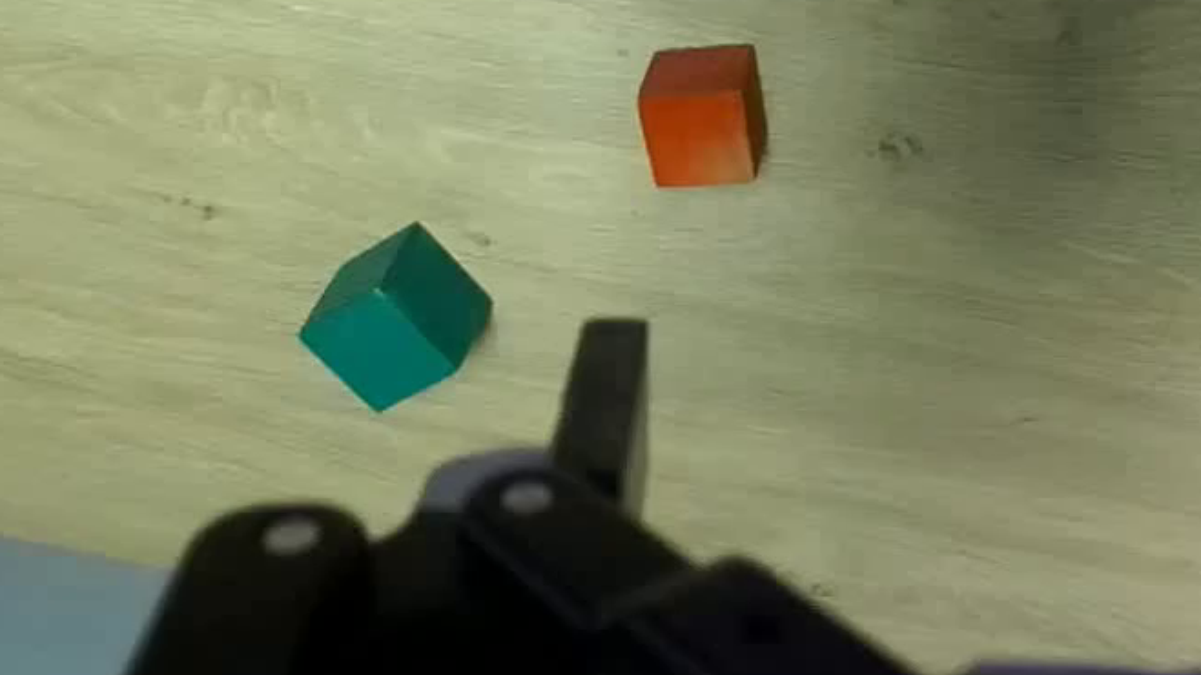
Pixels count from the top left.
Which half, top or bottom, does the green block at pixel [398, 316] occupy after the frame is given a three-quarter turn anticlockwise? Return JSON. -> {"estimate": "top"}
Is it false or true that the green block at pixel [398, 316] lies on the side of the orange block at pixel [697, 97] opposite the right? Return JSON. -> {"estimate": "true"}
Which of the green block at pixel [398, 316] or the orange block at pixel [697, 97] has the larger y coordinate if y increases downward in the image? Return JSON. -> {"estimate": "the green block"}
